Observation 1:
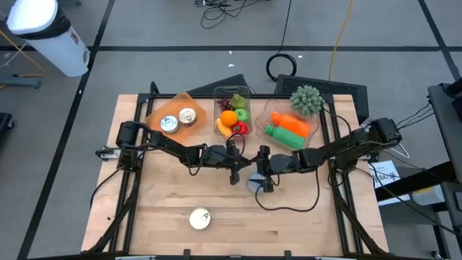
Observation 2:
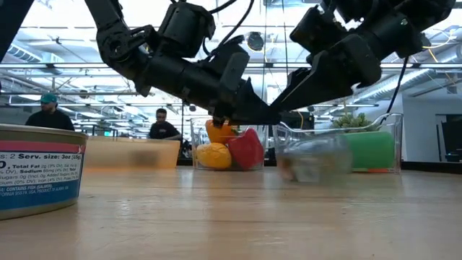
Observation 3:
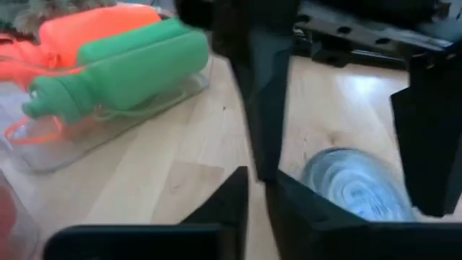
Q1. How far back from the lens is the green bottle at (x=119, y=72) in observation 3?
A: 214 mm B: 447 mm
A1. A

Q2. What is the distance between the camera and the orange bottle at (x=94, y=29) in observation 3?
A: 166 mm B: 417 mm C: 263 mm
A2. C

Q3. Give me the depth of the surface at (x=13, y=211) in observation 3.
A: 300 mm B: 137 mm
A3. B

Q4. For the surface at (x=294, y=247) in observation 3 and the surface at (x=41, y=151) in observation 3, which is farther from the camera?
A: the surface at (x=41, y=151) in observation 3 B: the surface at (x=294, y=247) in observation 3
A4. A

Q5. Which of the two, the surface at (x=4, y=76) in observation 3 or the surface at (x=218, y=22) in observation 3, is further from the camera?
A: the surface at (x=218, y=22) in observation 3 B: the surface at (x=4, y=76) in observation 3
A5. B

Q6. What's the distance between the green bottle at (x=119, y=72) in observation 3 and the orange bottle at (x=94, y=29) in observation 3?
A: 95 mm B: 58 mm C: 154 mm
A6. A

